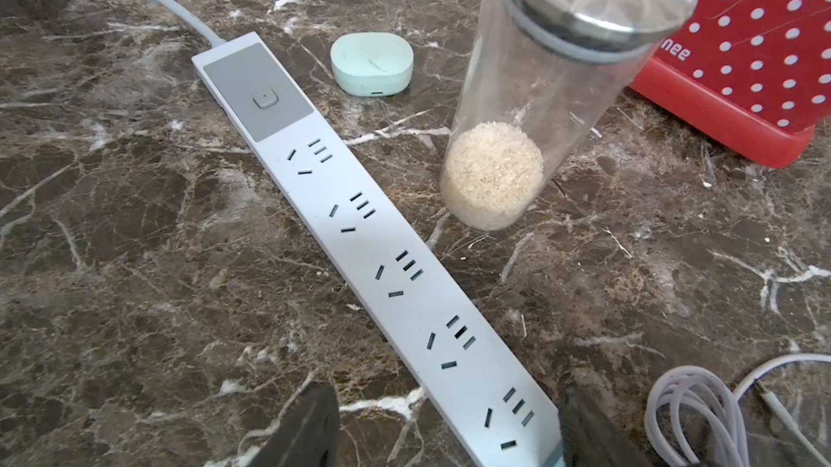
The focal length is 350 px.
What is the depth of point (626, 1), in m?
0.10
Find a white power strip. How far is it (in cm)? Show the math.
Location: (490, 401)
Edge pixels: (362, 302), (431, 253)
Size in the image = √((431 − 362)² + (302 − 253)²) = 85 px
Actual size ≈ 4.3 cm
Distance = focal length × actual size ÷ size in the image = 350 × 4.3 ÷ 85 = 17.7 cm
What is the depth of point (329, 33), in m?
0.29
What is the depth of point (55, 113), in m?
0.22
